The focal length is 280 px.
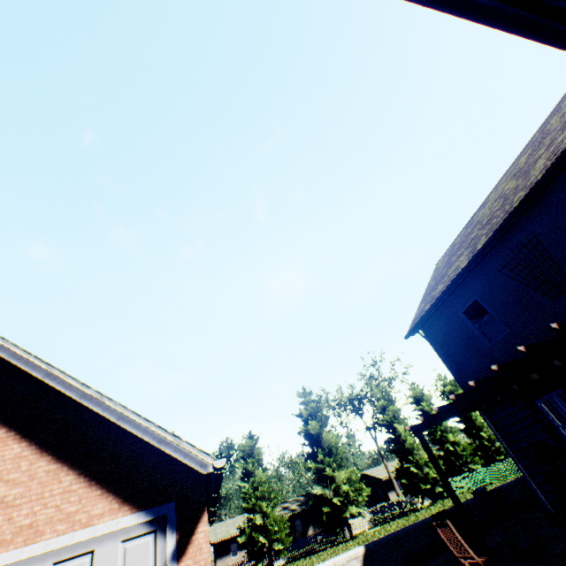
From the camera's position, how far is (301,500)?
157ft

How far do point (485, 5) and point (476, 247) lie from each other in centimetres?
765

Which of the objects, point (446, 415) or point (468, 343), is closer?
point (446, 415)

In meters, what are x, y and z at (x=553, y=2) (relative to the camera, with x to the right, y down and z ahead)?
(4.24, -4.40, 4.44)

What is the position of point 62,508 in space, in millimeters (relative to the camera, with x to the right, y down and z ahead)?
(-4212, 4297, 5402)

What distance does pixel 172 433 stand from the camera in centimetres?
608

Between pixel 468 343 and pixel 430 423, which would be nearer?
pixel 430 423

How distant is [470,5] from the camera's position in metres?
4.34

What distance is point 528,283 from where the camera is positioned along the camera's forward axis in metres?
8.66

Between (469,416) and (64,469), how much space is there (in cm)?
4345

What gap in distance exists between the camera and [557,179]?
7.82 meters

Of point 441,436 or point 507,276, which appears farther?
point 441,436

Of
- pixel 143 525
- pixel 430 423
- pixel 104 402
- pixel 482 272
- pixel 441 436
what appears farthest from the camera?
pixel 441 436

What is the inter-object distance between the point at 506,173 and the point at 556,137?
5.05 meters

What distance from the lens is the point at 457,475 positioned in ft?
105

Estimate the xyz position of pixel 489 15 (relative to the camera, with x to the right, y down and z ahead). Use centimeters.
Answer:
(329, -426, 450)

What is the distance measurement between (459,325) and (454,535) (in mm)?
7625

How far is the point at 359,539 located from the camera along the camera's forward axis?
72.8ft

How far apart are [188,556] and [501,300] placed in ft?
35.9

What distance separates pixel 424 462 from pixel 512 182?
30.6m

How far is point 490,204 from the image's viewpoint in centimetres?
1252

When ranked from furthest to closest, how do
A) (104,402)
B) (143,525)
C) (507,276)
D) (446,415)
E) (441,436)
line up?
1. (441,436)
2. (507,276)
3. (446,415)
4. (104,402)
5. (143,525)

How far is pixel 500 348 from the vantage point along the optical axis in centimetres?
956
